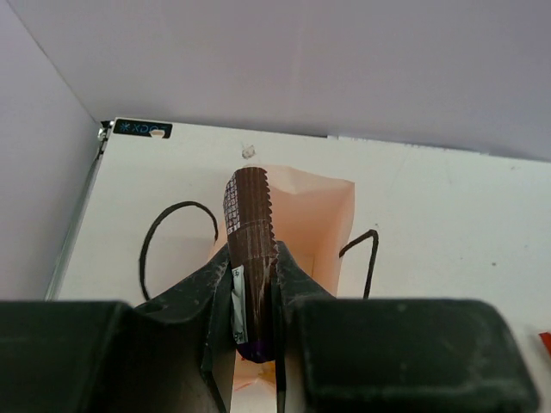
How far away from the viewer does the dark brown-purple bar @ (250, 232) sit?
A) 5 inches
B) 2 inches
A
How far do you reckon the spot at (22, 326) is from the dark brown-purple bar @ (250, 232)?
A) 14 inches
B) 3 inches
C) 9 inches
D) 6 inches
B
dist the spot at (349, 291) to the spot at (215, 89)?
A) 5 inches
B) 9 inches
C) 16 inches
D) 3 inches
C
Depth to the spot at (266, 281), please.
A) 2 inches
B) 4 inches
B
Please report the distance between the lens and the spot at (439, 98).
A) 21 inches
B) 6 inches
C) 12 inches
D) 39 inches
A
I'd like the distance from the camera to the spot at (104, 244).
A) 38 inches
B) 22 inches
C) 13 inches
B
